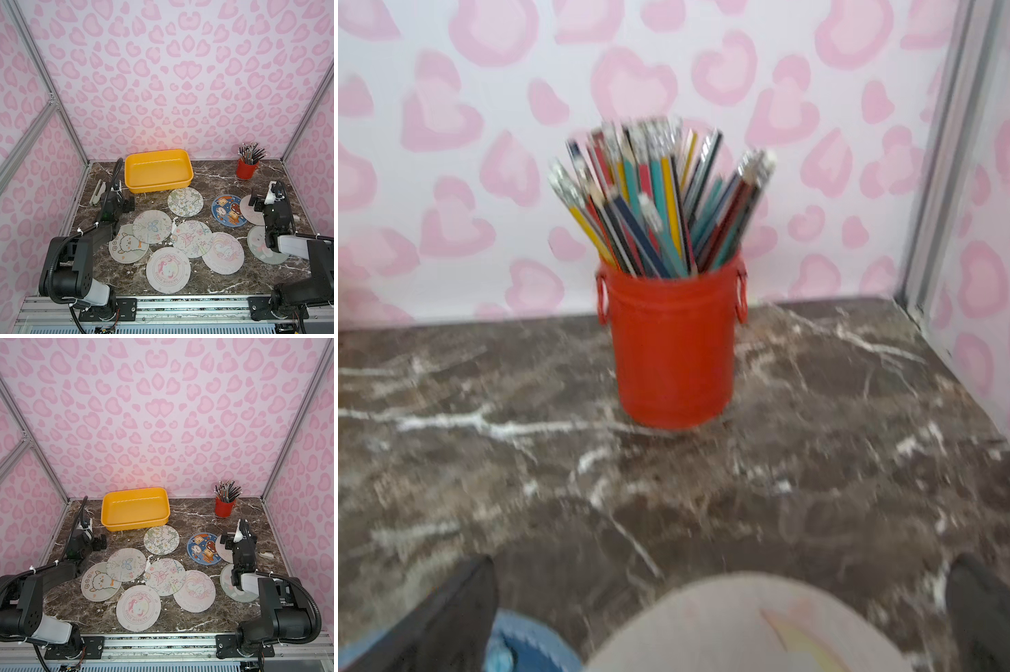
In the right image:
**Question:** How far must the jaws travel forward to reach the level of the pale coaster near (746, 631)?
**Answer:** Looks like 6.7 cm.

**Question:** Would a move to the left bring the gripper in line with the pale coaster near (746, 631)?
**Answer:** Nope.

